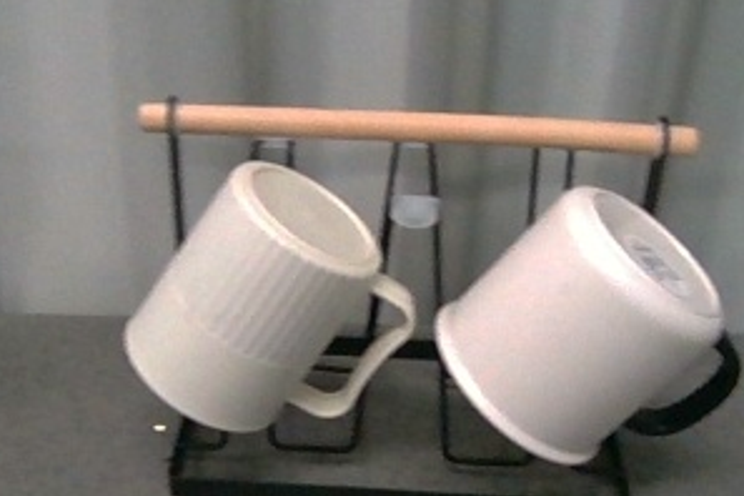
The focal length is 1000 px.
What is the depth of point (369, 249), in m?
0.455
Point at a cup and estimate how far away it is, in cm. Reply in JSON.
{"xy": [276, 264], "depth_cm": 41.5}
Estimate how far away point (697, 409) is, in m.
0.458
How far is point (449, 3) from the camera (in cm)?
55.7
